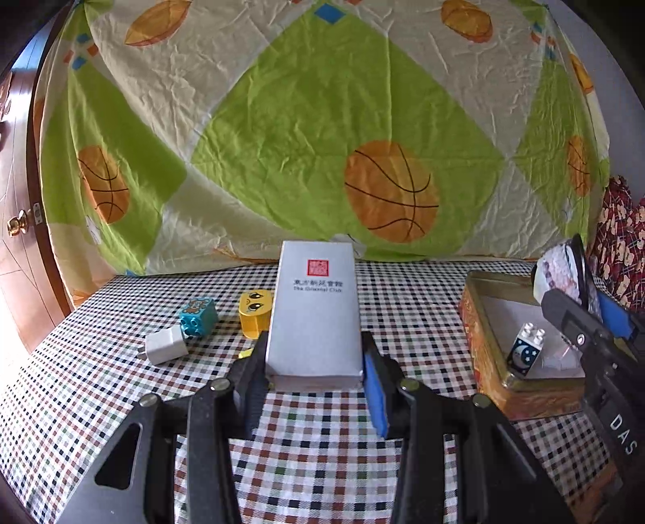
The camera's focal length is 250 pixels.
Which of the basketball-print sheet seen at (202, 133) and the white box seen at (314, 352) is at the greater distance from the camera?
Probably the basketball-print sheet.
